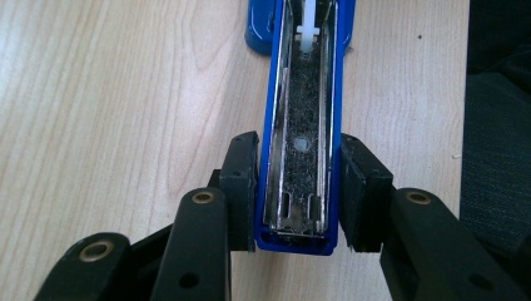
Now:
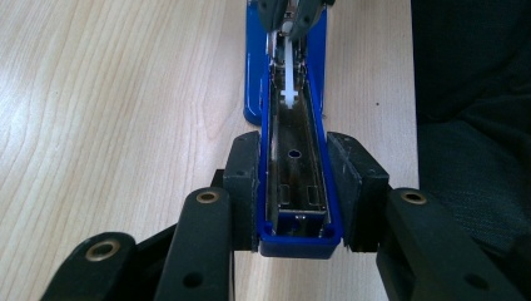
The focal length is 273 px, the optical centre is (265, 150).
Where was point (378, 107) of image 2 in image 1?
[420, 41]
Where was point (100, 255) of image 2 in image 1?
on the gripper
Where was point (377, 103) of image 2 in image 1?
[419, 36]
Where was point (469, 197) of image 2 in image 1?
[508, 161]
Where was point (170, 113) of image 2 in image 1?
[147, 32]
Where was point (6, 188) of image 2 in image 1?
out of view
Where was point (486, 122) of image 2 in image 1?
[530, 75]
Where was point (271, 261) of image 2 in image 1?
hidden
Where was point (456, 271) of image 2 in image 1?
on the gripper
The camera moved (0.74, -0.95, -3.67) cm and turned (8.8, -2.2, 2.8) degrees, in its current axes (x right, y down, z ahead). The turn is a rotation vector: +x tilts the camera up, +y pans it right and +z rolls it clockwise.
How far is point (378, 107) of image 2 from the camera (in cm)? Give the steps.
Same point in image 1: (420, 41)
Lens distortion: small
Without the rotation = (420, 41) rotated by (-8.8, 2.2, -2.8) degrees = (422, 78)
Disparity in x = 422 - 378 = 44 px
Pixels from centre = 422 - 265 = 157 px
Depth = (focal length * move right - pixels from centre * move ahead) / disparity = (273 * 0.74 - 157 * (-3.67)) / 44 = (202.02 - (-576.19)) / 44 = 778.21 / 44 = 17.7 cm
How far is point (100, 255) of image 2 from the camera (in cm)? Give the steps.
Same point in image 1: it moves with the camera, so can't triangulate
Estimated depth ~ 5.7 cm
